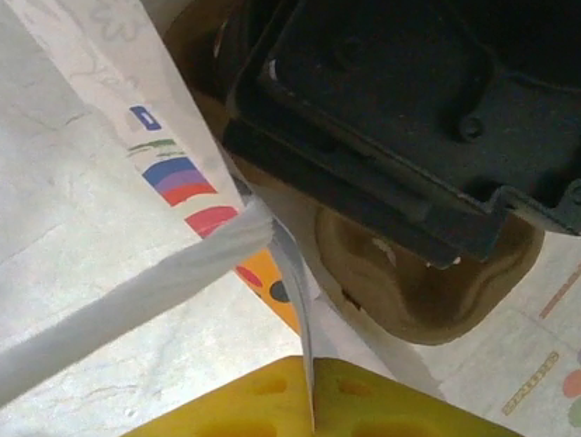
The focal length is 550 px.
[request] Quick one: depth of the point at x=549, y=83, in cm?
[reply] 8.7 centimetres
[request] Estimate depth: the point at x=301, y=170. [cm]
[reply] 11.4 centimetres
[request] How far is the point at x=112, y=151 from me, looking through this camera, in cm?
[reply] 30.6 centimetres
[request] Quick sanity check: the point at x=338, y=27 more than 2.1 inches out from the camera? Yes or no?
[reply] yes
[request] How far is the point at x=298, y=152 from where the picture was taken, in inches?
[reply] 4.0 inches
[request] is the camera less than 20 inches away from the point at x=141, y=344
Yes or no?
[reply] yes
